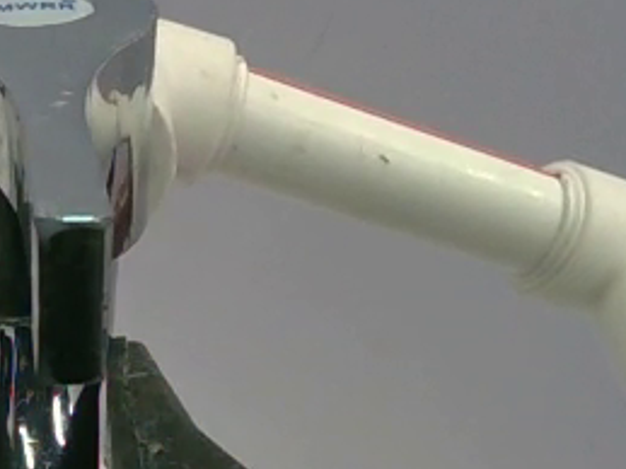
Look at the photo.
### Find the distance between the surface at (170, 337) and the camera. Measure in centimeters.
It's roughly 67.5 cm from the lens.

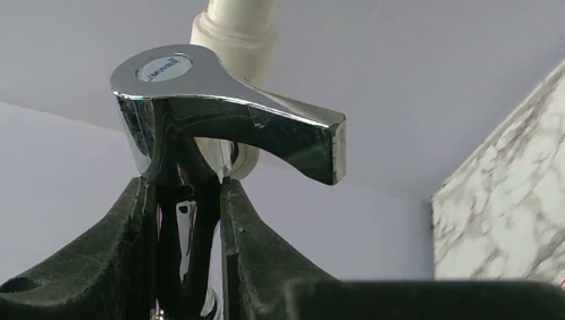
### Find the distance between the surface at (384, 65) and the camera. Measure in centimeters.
It's roughly 69.1 cm from the lens.

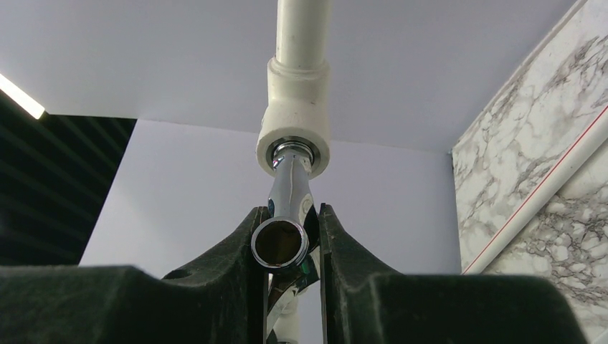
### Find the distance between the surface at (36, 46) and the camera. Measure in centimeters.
It's roughly 69.6 cm from the lens.

